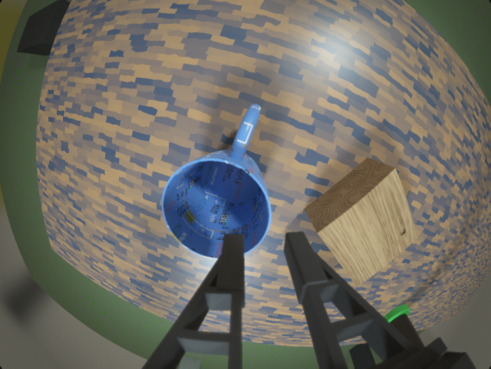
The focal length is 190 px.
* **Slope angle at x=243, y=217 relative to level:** 86°
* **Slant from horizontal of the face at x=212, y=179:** 0°
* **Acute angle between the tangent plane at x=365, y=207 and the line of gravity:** 90°
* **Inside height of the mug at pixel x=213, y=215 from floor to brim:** 3.3 inches
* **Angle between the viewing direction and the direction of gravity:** 18°
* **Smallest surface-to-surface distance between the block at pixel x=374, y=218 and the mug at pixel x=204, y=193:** 2.1 inches
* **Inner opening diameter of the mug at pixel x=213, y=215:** 2.9 inches
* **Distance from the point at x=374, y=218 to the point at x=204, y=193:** 7.1 inches
